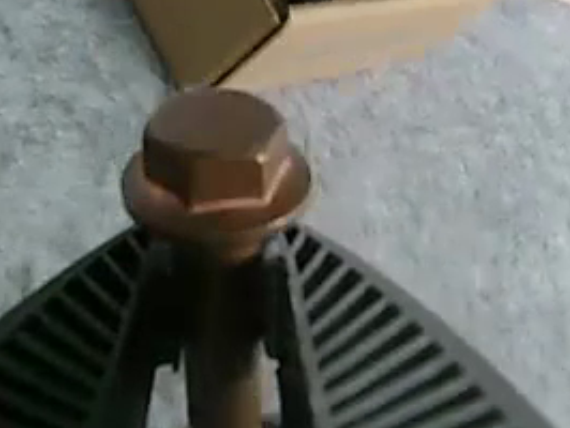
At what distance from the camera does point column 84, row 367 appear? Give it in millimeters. 104
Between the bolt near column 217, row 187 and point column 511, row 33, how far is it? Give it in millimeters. 434
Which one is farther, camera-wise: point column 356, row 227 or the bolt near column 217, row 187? point column 356, row 227
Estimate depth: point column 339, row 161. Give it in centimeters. 36.2
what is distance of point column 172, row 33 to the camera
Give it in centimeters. 31.9
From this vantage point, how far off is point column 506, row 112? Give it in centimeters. 46.5
